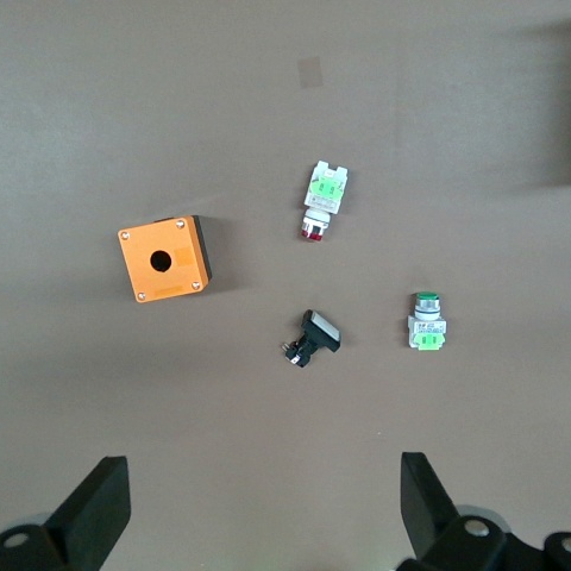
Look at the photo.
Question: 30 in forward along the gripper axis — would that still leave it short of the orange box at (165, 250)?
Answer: no

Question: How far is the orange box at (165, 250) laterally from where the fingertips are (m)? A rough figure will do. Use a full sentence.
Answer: I need to move sideways to line up with the orange box at (165, 250), and the move is 0.12 m to the left.

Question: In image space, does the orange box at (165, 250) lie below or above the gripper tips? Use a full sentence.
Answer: The orange box at (165, 250) appears above the gripper tips in the picture.

